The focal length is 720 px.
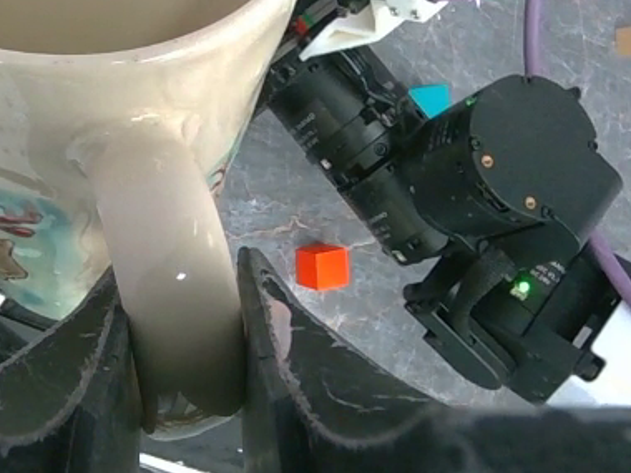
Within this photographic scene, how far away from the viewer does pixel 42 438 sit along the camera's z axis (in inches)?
2.22

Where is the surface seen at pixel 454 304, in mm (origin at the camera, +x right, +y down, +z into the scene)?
(61, 31, 347)

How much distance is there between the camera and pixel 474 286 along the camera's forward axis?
341mm

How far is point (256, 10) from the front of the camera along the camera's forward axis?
0.116 m

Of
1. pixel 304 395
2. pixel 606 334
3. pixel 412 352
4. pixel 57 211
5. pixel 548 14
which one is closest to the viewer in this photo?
pixel 304 395

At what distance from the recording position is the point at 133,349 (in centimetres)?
11.2

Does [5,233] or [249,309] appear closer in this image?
[249,309]

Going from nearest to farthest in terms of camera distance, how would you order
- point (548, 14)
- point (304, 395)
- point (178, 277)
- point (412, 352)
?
point (304, 395) < point (178, 277) < point (412, 352) < point (548, 14)

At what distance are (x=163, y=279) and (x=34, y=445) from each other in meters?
0.057

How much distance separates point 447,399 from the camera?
60.0cm

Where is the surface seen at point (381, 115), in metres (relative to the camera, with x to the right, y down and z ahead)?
(0.028, -0.055, 0.331)

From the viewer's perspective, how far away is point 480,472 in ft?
0.122

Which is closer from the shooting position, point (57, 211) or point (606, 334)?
point (57, 211)

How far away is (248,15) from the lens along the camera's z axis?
11.5cm

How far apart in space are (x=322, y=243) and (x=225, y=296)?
1.304ft

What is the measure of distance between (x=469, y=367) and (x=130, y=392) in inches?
10.58

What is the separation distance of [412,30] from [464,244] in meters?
0.250

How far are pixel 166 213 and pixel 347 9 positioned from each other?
19.3 cm

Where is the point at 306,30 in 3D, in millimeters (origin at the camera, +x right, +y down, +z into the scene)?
(-4, -87, 301)

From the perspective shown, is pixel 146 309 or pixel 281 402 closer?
pixel 281 402

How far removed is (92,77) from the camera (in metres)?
0.103

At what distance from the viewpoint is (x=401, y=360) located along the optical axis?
0.566 meters

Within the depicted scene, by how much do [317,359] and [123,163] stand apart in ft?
0.152
